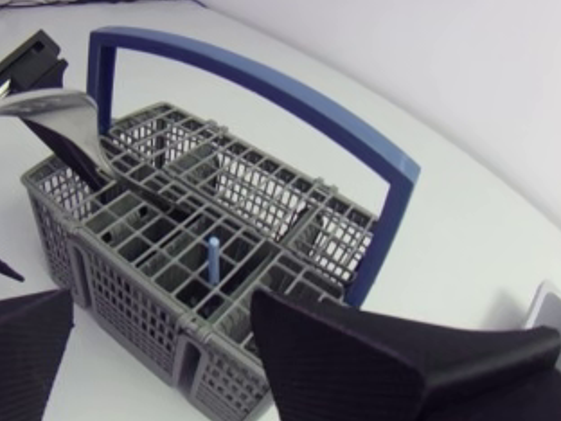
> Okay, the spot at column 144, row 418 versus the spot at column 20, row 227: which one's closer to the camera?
The spot at column 144, row 418.
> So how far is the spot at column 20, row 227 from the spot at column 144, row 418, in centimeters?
22.5 cm.
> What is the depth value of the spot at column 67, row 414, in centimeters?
23.8 cm.
